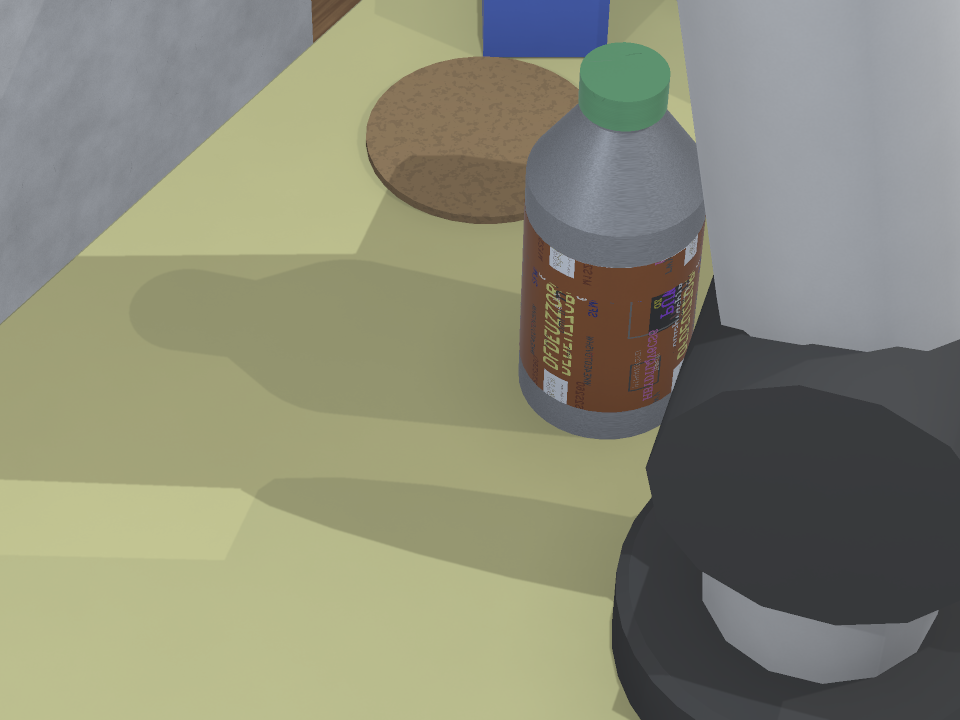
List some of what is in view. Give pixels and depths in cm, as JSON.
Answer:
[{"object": "coaster", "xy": [465, 135], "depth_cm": 104.7}]

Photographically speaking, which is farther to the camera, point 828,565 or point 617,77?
point 617,77

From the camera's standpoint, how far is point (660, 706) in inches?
32.90

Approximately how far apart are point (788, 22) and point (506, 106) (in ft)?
1.39

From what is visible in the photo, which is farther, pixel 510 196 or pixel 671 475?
pixel 510 196

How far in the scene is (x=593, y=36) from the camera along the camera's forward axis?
107.7 centimetres

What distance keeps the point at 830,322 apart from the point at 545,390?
0.24 m

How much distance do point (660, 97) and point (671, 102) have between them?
0.22 meters

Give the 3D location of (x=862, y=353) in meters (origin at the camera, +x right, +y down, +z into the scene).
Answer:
(0.106, -0.002, 0.716)

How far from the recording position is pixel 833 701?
2.700ft

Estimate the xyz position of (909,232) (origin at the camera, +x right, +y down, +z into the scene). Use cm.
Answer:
(11.5, -3.4, 69.1)

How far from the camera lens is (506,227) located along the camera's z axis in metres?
1.02

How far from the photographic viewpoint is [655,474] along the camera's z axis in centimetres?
75.3

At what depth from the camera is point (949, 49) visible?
26.00 inches

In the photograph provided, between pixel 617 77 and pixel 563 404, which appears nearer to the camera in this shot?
pixel 617 77

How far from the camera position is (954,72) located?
667 mm

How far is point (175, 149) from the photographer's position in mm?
1651

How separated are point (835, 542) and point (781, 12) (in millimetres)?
180
